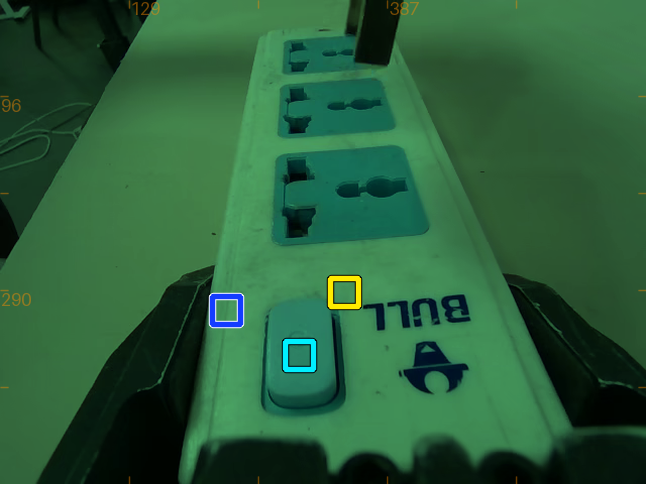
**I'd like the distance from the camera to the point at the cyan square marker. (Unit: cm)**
6.3

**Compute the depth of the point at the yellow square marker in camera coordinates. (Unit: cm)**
7.2

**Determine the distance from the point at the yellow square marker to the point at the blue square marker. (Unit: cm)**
2.1

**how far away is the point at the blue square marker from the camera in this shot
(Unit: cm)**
7.1

